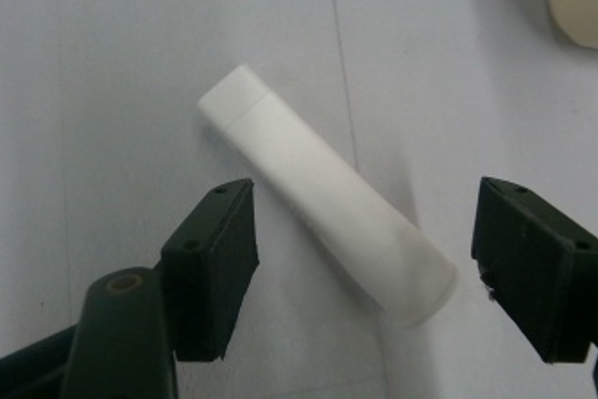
I'd like to know the width of the white tube located at (401, 269). Use inches.
That'd be about 0.8in.
How long would the white tube located at (401, 269) be if I held it up to a ruler? Use inches.
Roughly 3.4in.
How far off is the white tube located at (401, 269) from whoever took this picture? Use inches.
The depth is 4.2in.
